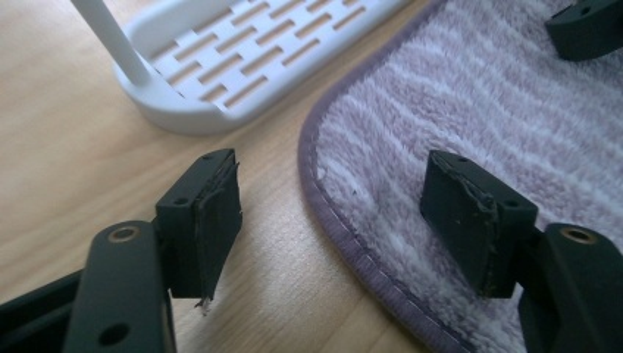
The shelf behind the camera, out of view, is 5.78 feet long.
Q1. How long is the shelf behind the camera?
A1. The shelf behind the camera is 5.78 feet long.

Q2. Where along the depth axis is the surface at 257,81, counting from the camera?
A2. approx. 0.136 metres

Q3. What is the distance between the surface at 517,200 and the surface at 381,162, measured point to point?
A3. approx. 0.059 metres

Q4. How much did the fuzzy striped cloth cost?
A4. Can't tell from the photo

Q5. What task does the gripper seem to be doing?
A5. Possibly reaching for the cloth's edge

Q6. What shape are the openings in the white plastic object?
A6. They are narrow, elongated slots.

